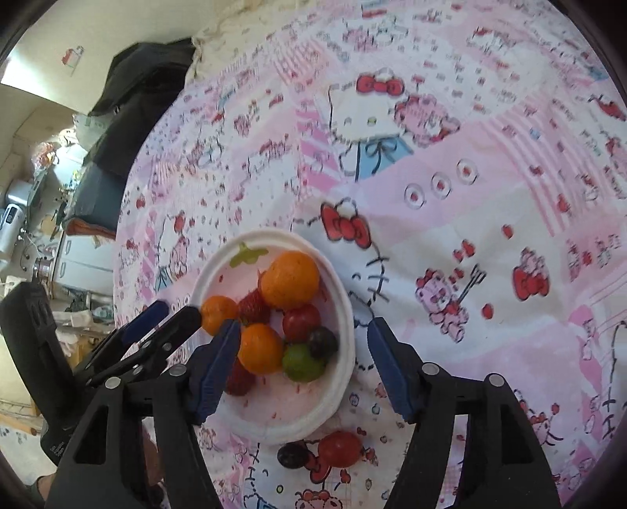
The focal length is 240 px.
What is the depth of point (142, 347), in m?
0.12
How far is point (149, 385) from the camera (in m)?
0.07
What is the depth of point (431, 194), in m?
0.15
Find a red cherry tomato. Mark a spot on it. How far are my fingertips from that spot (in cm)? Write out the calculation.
Where the fingertips would meet: pixel (305, 327), depth ≈ 12.9 cm
Red cherry tomato: pixel (299, 322), depth ≈ 17.9 cm
Forward = object depth − fingertip depth = 17.9 − 12.9 = 5.0 cm
Right of the fingertips ≈ -0.5 cm
Down from the fingertips ≈ 1.0 cm
Total distance = √(forward² + right² + down²) = √(5.0² + (-0.5)² + 1.0²) = 5.1 cm
